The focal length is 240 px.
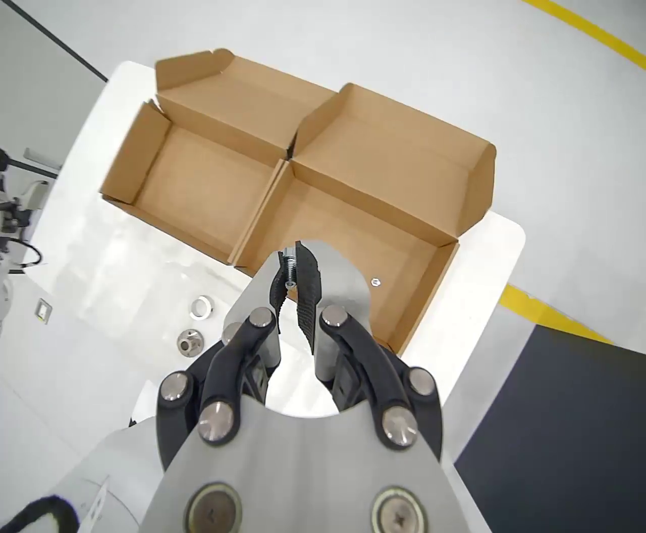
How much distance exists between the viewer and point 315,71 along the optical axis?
123.3cm

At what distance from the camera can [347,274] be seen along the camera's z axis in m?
0.102

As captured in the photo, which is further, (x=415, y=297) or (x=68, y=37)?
(x=68, y=37)

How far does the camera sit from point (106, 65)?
1452 millimetres

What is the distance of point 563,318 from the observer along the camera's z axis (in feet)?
3.295

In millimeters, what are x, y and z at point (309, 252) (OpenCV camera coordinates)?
(1, -2, 113)

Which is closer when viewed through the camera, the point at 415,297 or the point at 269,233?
the point at 415,297

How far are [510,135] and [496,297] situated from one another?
1.127m

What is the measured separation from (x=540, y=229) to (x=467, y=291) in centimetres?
103.7

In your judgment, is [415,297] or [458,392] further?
[458,392]

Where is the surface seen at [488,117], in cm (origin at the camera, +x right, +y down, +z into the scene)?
(88.9, -68.2, 109.0)

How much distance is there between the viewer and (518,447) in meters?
0.781

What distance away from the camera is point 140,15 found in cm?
141.7

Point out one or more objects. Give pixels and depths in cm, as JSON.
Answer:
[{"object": "tiny silver nut", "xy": [376, 283], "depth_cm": 44.9}]

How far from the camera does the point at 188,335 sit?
0.483m

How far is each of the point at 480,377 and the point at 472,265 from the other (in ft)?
3.171

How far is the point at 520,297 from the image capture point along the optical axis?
104.3cm

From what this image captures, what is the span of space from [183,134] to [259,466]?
629mm
